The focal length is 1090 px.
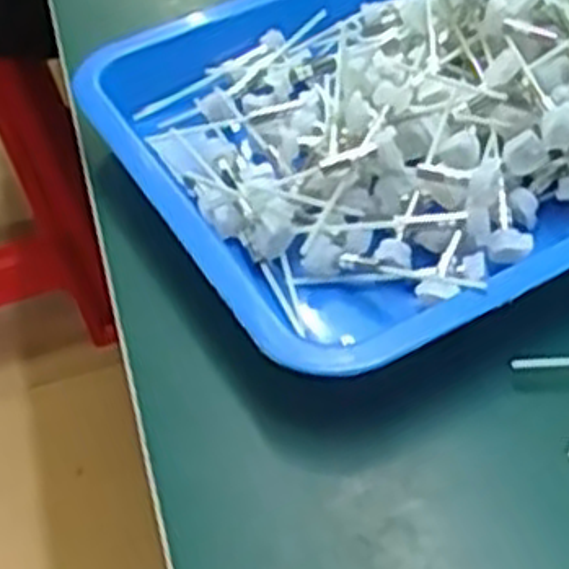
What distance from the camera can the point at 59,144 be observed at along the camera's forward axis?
1310 mm

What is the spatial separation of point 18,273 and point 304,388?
104.1cm

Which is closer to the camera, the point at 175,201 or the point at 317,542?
the point at 317,542

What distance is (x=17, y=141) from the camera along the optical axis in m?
1.302

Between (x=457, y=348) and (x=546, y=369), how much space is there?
3.9 cm

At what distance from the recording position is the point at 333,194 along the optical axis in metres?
0.478

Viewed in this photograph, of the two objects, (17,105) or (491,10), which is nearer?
(491,10)

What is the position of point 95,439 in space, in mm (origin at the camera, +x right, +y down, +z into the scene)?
(-241, 198, 1423)

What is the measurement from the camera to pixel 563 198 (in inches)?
19.14

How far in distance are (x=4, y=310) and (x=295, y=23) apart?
939 millimetres

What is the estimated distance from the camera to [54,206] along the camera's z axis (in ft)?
4.527

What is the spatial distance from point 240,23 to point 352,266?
0.629 feet

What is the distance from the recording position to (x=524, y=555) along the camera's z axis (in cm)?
37.4

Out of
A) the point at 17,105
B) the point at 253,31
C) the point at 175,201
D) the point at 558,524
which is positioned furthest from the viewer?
the point at 17,105

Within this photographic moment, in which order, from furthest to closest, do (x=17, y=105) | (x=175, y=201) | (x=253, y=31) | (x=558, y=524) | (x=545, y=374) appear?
(x=17, y=105) > (x=253, y=31) > (x=175, y=201) > (x=545, y=374) > (x=558, y=524)

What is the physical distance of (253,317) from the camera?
1.405 feet

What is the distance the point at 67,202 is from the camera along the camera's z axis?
1.377 metres

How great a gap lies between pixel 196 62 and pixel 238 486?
261mm

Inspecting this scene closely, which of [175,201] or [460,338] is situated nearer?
[460,338]

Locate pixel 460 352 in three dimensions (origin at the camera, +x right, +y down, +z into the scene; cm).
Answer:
(7.2, 2.8, 44.0)

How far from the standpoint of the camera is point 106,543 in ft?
4.558

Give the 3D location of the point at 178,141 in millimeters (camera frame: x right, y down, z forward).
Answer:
(-52, -71, 545)

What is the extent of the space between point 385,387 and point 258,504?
72 millimetres
